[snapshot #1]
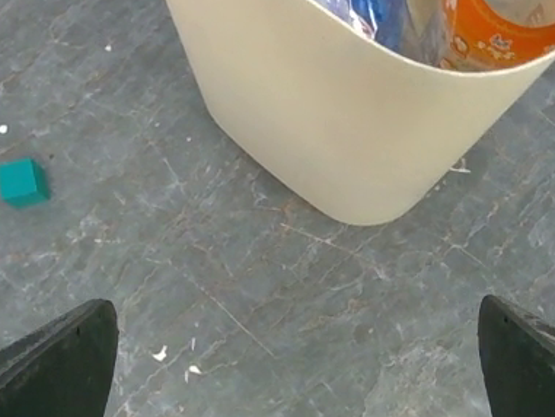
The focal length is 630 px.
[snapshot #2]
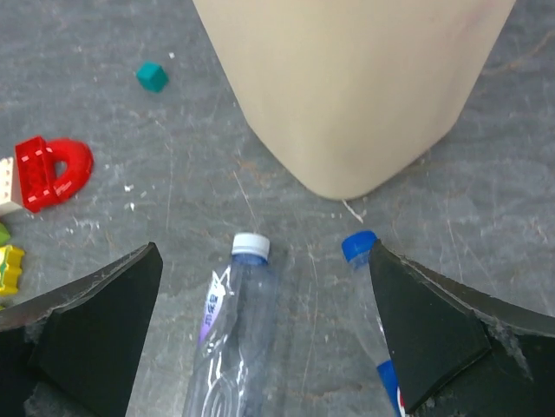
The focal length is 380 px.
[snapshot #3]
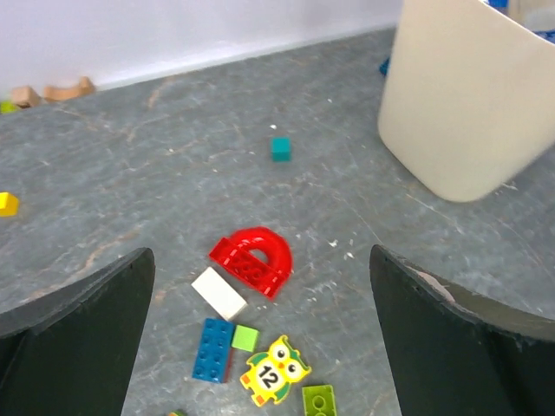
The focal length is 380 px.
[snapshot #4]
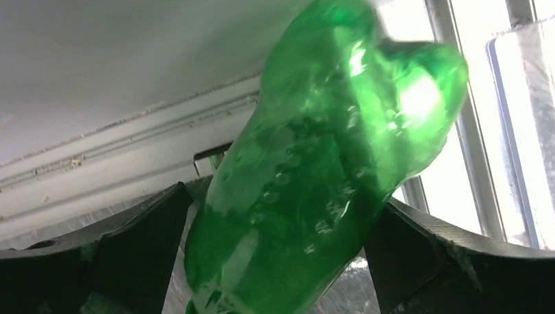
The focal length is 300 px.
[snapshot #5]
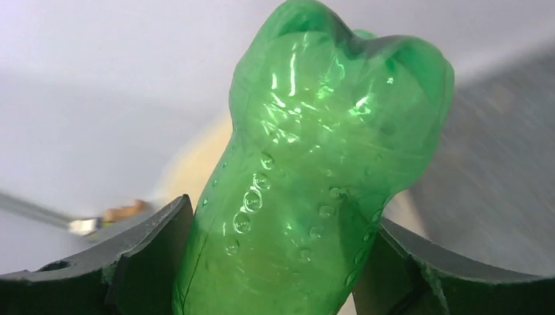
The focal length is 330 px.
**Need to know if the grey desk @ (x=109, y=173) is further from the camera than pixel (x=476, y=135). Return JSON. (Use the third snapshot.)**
{"result": true}

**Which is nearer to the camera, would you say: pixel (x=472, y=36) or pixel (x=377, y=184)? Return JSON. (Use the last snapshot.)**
{"result": "pixel (x=377, y=184)"}

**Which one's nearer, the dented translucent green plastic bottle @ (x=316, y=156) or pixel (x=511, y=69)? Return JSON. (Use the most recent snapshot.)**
{"result": "dented translucent green plastic bottle @ (x=316, y=156)"}

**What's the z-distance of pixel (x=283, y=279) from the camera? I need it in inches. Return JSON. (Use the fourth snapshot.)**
{"result_in": 3.7}

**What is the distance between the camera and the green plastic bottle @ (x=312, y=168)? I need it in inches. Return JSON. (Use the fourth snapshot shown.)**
{"result_in": 3.5}

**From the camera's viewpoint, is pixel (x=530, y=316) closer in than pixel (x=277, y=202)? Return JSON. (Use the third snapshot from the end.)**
{"result": true}

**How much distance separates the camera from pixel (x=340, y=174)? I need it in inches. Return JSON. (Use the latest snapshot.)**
{"result_in": 3.6}

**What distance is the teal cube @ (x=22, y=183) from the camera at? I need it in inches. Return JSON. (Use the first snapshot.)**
{"result_in": 17.0}

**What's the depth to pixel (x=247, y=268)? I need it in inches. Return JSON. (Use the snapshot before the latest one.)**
{"result_in": 3.7}

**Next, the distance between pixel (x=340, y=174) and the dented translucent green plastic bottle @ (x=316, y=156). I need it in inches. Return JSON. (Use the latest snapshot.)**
{"result_in": 0.3}

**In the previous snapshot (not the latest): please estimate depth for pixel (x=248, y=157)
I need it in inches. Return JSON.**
{"result_in": 3.9}

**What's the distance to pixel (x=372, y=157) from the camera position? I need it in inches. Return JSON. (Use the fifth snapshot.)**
{"result_in": 3.6}

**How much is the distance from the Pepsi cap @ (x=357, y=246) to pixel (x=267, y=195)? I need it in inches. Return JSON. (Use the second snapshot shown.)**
{"result_in": 4.7}

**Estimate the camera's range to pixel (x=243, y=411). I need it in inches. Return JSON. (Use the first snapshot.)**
{"result_in": 16.3}

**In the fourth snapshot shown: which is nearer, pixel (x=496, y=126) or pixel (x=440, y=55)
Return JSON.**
{"result": "pixel (x=440, y=55)"}

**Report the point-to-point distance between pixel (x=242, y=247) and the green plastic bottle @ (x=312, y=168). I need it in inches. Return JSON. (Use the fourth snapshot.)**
{"result_in": 1.4}

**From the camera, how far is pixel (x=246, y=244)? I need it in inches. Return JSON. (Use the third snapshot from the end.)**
{"result_in": 18.7}

